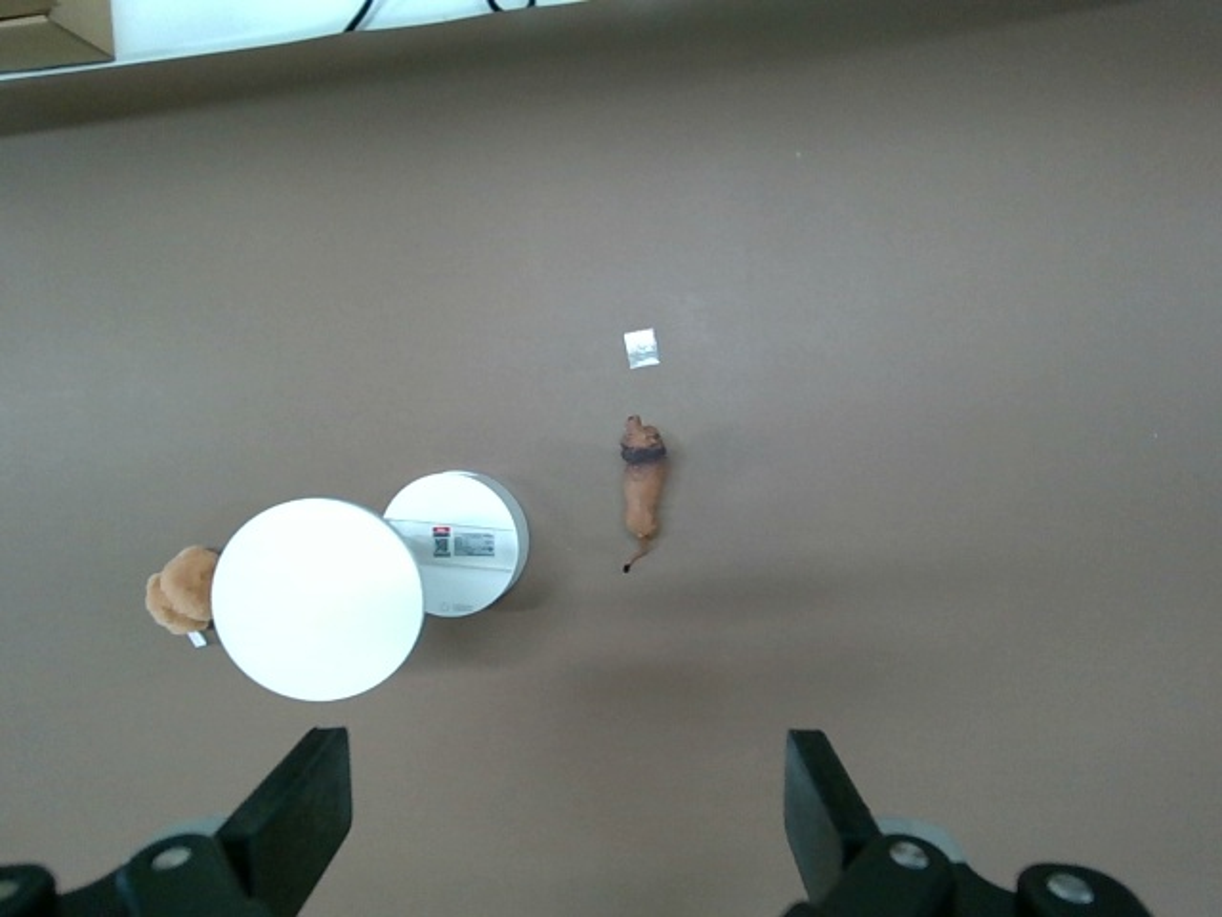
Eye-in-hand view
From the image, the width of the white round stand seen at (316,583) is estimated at 12 cm.
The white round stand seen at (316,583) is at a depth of 42 cm.
